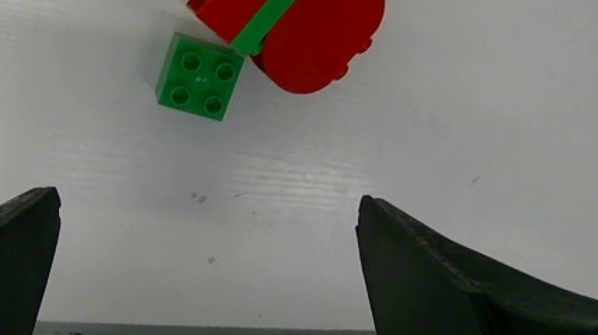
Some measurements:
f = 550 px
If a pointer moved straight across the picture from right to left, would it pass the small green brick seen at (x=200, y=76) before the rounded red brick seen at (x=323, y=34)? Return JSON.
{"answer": "no"}
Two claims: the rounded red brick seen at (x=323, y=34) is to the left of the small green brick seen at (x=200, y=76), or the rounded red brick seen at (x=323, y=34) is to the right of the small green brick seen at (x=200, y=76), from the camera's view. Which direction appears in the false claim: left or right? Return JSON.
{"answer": "left"}
